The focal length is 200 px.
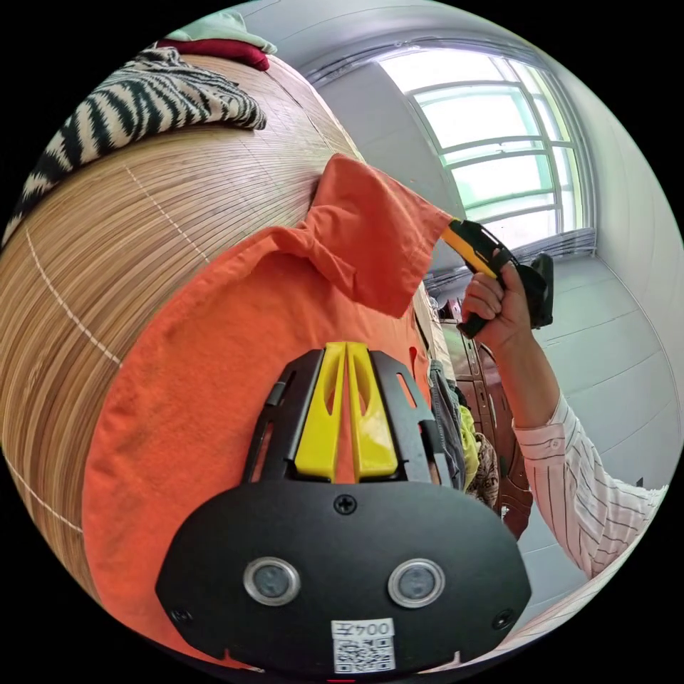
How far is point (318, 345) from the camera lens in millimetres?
158

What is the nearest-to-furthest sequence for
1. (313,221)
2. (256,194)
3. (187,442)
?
(187,442)
(256,194)
(313,221)

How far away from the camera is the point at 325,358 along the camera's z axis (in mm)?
111

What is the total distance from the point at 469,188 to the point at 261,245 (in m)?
2.561

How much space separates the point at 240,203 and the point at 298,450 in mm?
167

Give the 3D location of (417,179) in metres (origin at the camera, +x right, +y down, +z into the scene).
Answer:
(0.707, -1.677, 1.498)

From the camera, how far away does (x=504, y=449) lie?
1.066 metres

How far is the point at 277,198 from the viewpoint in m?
0.158

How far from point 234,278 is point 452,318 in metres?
2.162

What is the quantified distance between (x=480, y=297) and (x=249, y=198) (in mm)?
244

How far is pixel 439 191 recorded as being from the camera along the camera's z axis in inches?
60.99

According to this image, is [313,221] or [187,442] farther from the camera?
[313,221]

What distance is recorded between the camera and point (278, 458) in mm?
61

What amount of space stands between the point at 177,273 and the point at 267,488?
102 mm

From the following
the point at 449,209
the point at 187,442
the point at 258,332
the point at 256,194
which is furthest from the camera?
the point at 449,209

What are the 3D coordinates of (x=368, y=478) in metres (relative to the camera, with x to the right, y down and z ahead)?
(0.008, 0.044, 0.060)

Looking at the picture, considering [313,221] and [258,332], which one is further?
[313,221]

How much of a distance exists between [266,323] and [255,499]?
98 millimetres

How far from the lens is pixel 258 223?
0.132 m

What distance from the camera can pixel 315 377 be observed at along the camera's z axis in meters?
0.096

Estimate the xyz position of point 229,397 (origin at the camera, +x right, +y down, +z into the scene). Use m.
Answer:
(-0.056, 0.023, 0.086)

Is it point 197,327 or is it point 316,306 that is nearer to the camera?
point 197,327

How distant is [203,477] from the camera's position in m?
0.062
